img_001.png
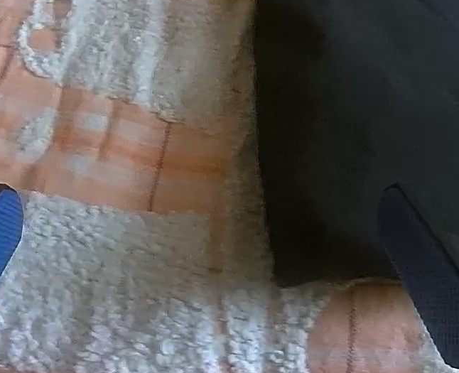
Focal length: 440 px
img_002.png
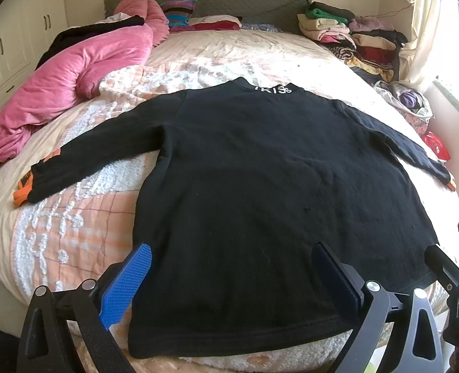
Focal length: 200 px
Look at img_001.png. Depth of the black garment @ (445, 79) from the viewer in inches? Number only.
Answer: 6.5
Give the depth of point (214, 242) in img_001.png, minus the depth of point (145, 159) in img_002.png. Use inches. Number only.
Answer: -4.0
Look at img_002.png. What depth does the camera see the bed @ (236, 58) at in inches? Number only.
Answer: 24.2
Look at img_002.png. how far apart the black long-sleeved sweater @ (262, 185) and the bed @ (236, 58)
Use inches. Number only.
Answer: 24.3
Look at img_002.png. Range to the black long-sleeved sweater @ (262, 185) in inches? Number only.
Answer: 8.7
